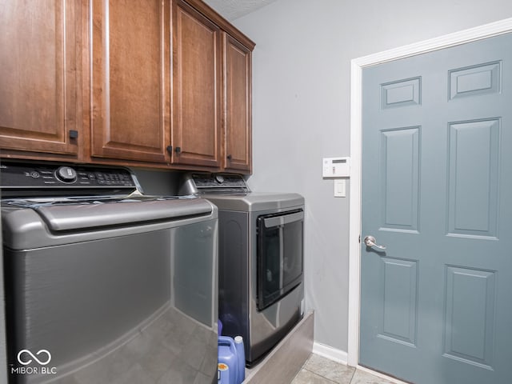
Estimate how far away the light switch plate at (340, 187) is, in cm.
192.1
